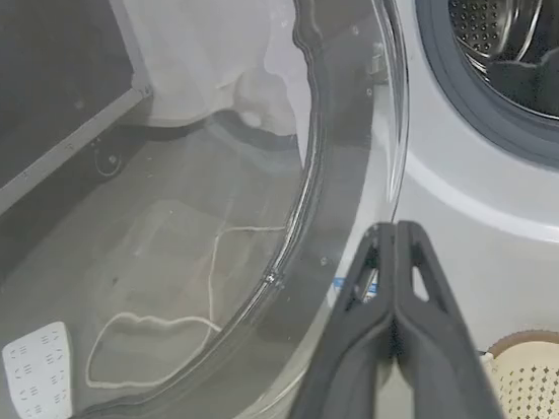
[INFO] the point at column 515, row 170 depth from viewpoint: 0.47m
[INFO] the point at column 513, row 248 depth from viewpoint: 0.50m
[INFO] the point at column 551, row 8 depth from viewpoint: 0.68m
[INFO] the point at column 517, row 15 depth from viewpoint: 0.71m
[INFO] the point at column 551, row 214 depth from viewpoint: 0.48m
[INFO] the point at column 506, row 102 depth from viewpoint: 0.46m
